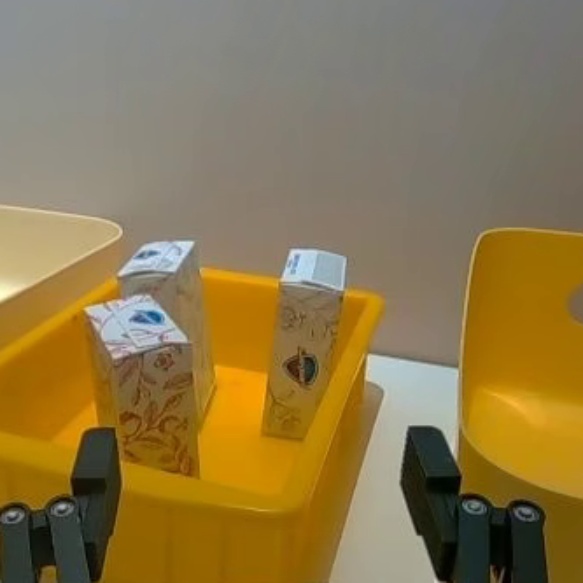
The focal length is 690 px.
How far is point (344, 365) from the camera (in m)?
0.353
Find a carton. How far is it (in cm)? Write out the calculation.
Pixel: (312, 284)
Edge pixels: (292, 438), (316, 250)
Apparent size = sqrt((316 - 292)^2 + (438 - 250)^2) = 190 px
True size ≈ 11.1 cm
Distance from the camera = focal length * true size / apparent size = 690 * 11.1 / 190 = 40.3 cm
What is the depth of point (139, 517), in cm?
26.9
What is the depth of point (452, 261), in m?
0.492
